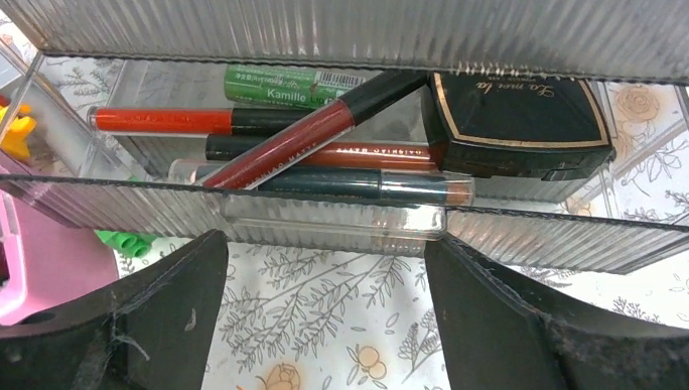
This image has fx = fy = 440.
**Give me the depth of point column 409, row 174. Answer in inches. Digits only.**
7.6

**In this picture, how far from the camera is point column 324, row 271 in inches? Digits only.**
9.2

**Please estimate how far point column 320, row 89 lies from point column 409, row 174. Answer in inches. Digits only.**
2.2

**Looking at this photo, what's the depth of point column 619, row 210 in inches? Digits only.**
9.8

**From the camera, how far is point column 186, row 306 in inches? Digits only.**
4.2

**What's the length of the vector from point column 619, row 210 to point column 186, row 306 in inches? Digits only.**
9.5

